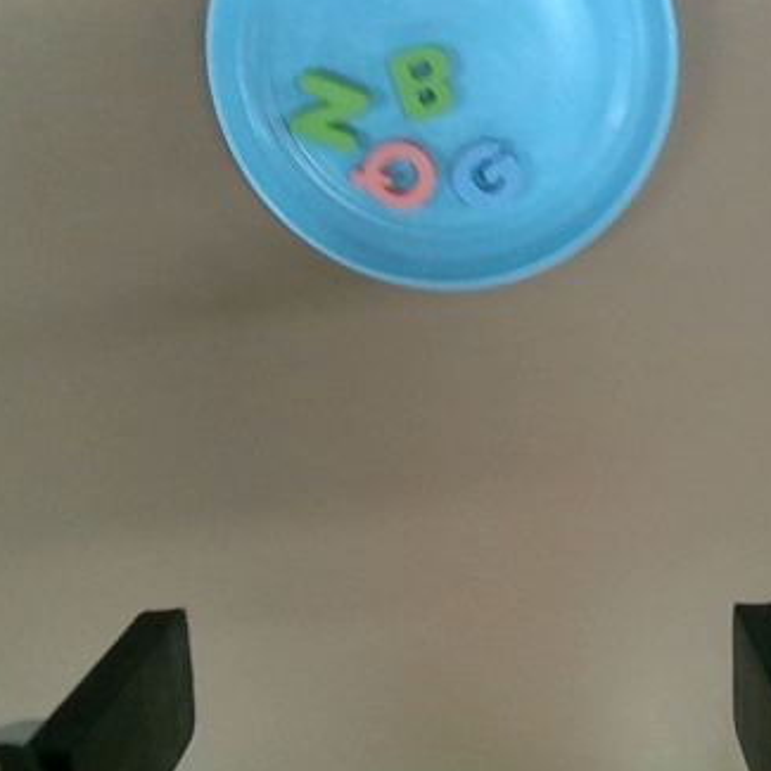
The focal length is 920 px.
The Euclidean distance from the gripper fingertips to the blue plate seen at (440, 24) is 296 mm.
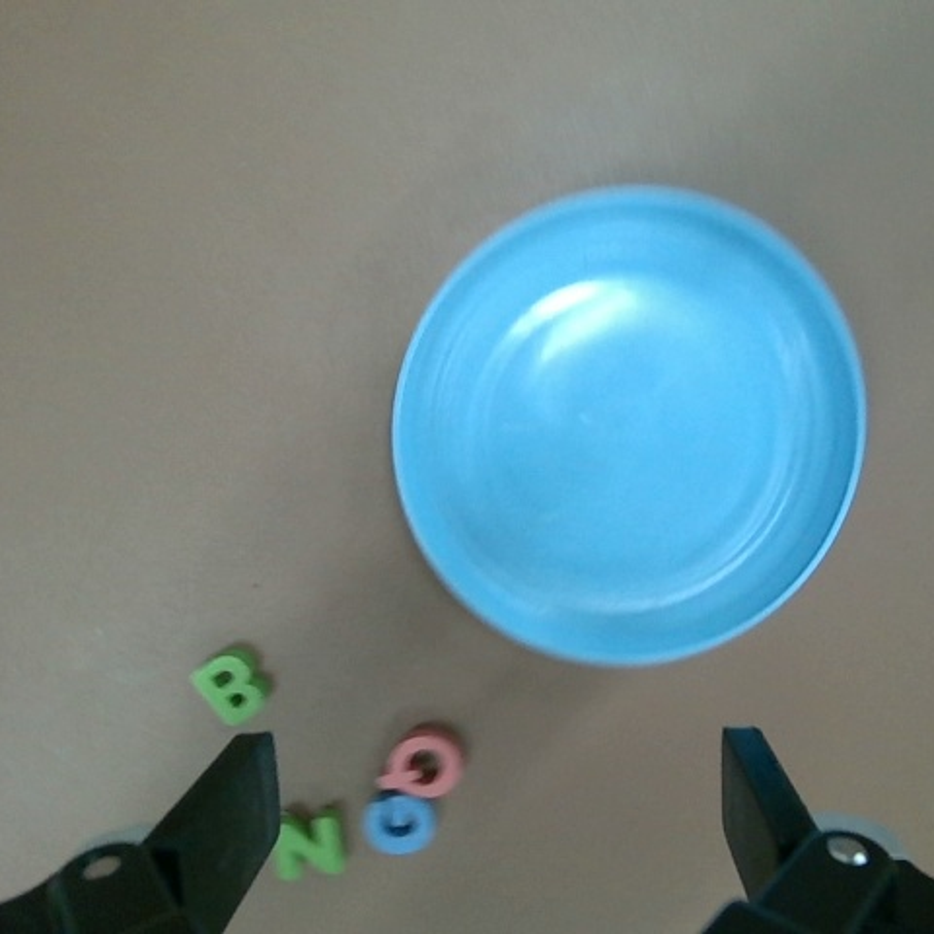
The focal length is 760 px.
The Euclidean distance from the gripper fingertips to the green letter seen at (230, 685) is 224 mm.
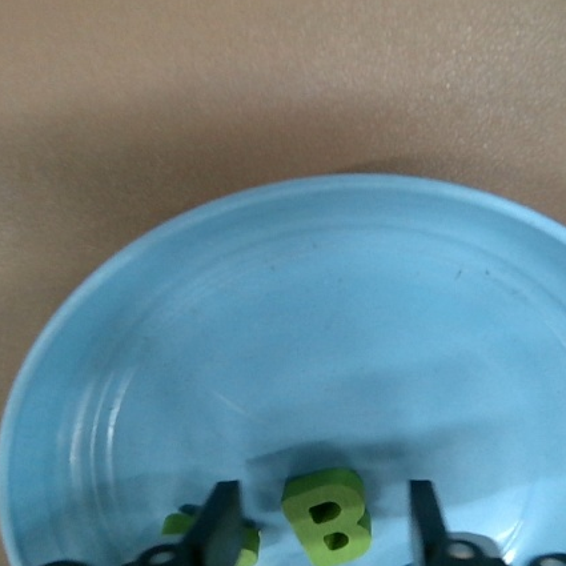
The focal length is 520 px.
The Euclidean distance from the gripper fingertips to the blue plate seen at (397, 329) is 62 mm.
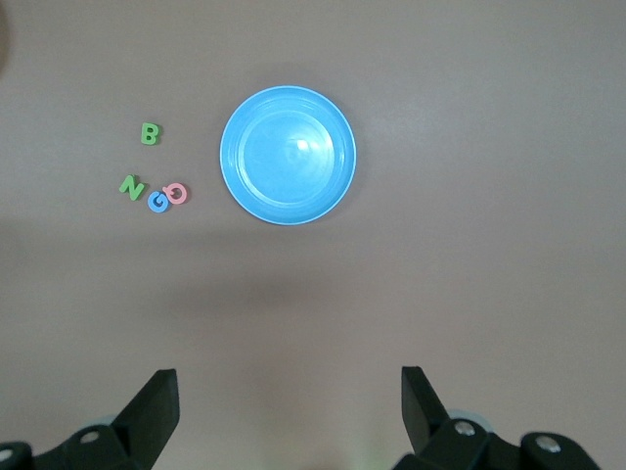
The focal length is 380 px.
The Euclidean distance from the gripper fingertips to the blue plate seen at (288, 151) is 445 mm.
